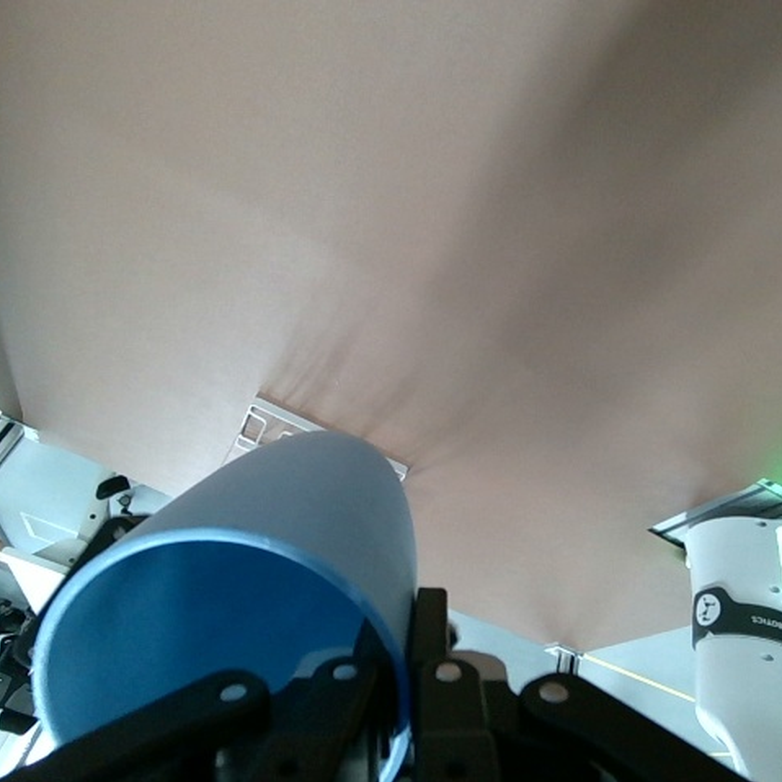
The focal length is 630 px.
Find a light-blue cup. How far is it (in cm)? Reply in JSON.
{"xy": [258, 575], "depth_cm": 19.9}
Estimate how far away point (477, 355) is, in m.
0.662
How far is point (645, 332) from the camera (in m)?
0.581
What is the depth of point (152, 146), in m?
0.546
